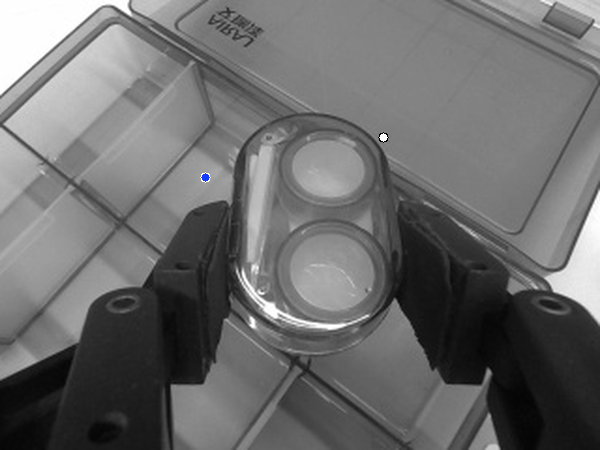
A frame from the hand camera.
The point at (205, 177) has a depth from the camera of 18 centimeters.
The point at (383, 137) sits 19 centimeters from the camera.
